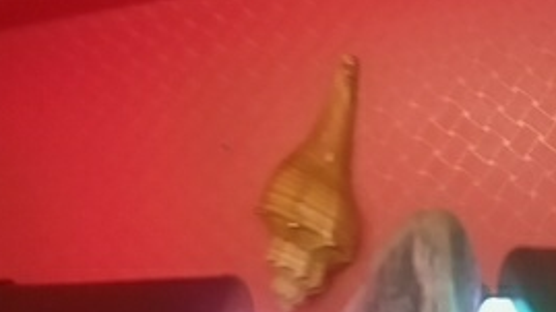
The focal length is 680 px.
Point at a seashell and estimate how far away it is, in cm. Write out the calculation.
Pixel: (317, 201)
Edges: (267, 184), (352, 184)
Size in the image = 352 - 267 = 85 px
Real size ≈ 2.7 cm
Depth = focal length * real size / size in the image = 680 * 2.7 / 85 = 21.6 cm
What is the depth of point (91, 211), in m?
0.252
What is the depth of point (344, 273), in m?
0.227
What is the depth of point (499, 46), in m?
0.232
